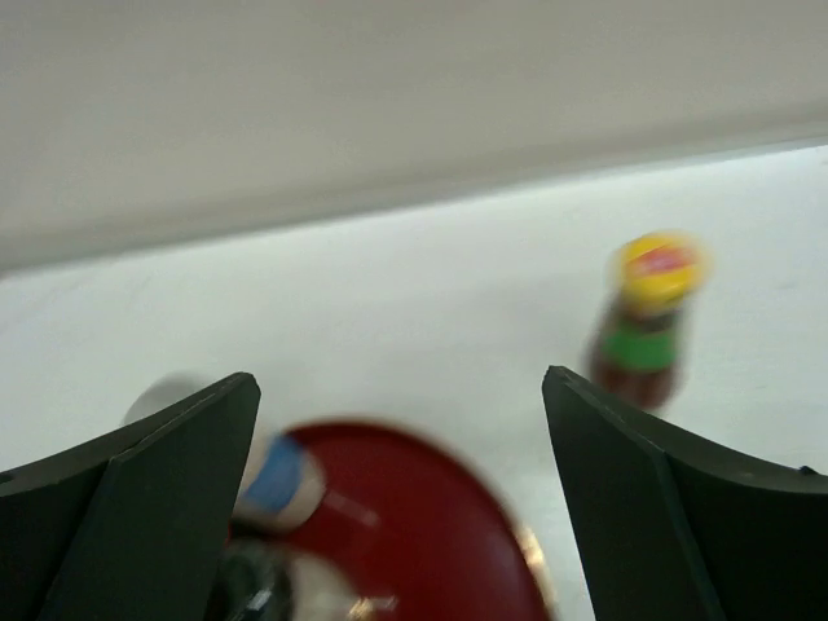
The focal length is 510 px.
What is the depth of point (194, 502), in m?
0.107
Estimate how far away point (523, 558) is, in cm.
32.5
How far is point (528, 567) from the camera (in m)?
0.322
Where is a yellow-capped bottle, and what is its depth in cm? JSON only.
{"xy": [663, 265], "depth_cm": 21.4}
